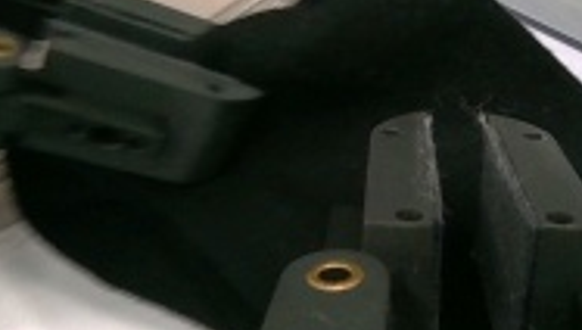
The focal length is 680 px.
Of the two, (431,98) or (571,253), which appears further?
(431,98)

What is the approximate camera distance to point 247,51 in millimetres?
129

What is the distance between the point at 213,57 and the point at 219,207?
1.12 inches

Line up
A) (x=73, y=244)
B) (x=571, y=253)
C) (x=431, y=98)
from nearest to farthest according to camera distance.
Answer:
1. (x=571, y=253)
2. (x=431, y=98)
3. (x=73, y=244)

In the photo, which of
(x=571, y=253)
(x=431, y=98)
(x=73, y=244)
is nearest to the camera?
(x=571, y=253)

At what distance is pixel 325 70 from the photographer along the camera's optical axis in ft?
0.40

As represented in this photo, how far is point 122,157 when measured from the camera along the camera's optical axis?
4.72 inches

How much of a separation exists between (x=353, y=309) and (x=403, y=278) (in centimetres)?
1.2

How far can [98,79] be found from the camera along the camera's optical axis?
0.358 ft

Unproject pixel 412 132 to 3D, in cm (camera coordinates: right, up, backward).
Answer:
(1.7, 0.5, -9.4)

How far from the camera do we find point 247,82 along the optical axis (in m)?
0.13

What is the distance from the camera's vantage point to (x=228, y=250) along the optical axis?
120 millimetres

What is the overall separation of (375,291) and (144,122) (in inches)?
2.47

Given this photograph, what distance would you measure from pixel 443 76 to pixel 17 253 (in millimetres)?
114

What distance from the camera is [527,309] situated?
71 millimetres

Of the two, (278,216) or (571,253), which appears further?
(278,216)

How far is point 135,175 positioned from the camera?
13.4 centimetres

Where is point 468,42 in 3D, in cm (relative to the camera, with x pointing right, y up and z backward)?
(3.2, 2.2, -11.7)

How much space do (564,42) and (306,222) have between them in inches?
4.10

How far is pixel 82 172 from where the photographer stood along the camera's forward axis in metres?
0.14

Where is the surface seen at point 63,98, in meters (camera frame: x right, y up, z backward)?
(-0.034, 0.010, -0.110)

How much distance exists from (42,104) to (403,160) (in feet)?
0.18
